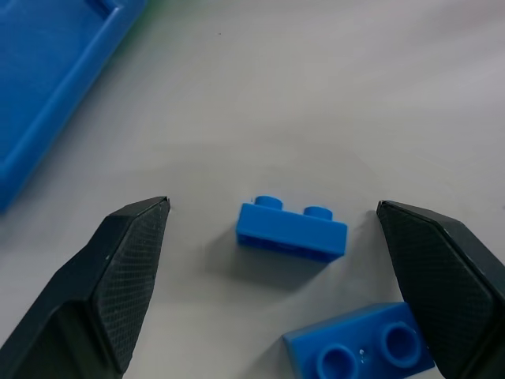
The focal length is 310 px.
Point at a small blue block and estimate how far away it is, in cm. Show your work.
Pixel: (309, 234)
Edge pixels: (239, 216), (345, 240)
Span in the image = sqrt((345 - 239)**2 + (240 - 216)**2) = 109 px
Real span ~ 3.1 cm
Distance from the camera = focal length * real span / span in the image = 310 * 3.1 / 109 = 8.8 cm
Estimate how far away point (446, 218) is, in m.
0.077
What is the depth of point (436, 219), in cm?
7.5
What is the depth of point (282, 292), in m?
0.097
